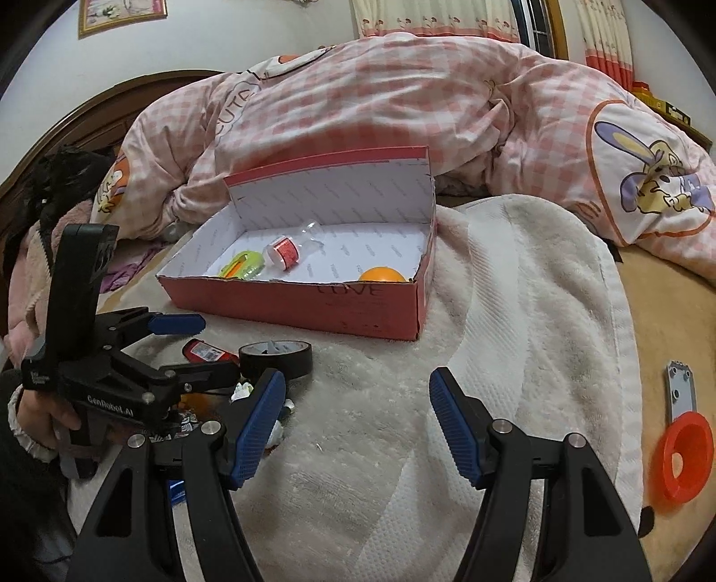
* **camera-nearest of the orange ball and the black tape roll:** The black tape roll.
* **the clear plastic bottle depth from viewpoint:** 26.2cm.
